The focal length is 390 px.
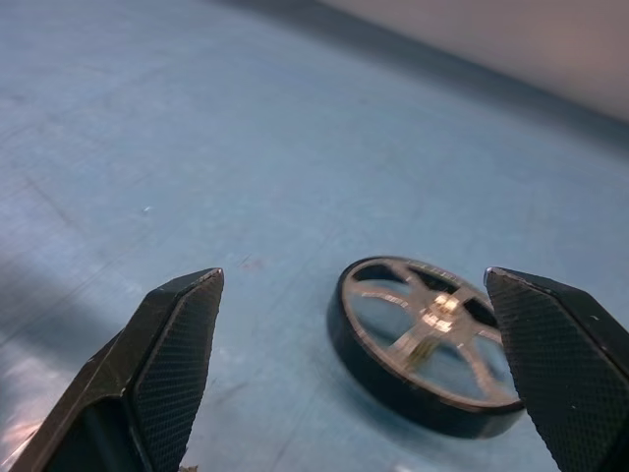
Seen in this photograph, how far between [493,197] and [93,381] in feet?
1.02

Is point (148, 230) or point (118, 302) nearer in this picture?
point (118, 302)

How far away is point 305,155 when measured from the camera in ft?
0.96

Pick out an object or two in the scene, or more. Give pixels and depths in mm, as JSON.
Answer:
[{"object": "spoked rotor", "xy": [423, 345], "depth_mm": 175}]

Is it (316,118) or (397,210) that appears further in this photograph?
(316,118)

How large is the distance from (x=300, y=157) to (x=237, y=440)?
20.0cm

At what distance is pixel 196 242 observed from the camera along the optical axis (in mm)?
208

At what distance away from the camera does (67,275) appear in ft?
0.58

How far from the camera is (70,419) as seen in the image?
5.6 centimetres

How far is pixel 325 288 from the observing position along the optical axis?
0.20m

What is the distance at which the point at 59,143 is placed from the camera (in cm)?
24.6

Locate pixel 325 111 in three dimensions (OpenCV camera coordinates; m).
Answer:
(0.015, -0.114, 0.350)

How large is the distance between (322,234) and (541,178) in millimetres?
234

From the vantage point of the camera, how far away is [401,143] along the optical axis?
33.8 centimetres

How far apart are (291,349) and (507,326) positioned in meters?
0.10

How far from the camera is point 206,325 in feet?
0.30

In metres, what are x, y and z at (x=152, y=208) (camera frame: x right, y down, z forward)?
(-0.088, -0.016, 0.218)

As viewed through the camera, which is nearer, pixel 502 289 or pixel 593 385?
pixel 593 385
